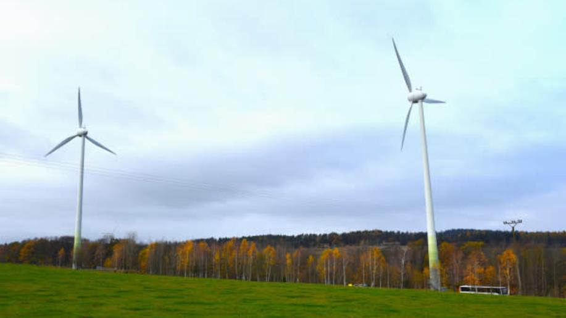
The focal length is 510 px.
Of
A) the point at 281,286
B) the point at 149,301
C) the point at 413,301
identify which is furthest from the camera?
the point at 281,286

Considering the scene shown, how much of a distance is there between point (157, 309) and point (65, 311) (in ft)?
14.3

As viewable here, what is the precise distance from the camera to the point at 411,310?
2850 centimetres

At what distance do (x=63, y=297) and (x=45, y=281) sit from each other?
30.6 feet

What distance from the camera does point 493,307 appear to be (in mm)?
31219

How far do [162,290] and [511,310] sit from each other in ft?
73.6

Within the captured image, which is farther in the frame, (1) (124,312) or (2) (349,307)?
(2) (349,307)

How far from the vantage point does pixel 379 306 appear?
3012 centimetres

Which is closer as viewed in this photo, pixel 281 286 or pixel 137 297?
pixel 137 297

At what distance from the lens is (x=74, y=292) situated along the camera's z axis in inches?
1214

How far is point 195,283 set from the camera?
42750 millimetres

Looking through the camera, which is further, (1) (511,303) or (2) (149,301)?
(1) (511,303)

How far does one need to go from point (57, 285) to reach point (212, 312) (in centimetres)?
1515

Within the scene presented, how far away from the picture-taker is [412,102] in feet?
235

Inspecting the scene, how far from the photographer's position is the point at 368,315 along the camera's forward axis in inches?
1014

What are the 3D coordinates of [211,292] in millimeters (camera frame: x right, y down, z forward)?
(-4945, 9208, 34938)

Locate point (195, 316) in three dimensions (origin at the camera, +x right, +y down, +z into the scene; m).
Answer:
(-4.06, 7.29, 23.42)

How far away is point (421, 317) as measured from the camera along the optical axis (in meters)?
25.9

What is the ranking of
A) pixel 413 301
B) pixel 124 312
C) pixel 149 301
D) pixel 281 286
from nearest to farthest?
pixel 124 312, pixel 149 301, pixel 413 301, pixel 281 286

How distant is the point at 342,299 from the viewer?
33.5 metres

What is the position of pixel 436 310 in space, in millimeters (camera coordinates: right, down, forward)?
(8844, 8702, 29109)

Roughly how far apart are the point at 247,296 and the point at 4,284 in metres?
15.9

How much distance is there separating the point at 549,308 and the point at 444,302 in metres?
6.41
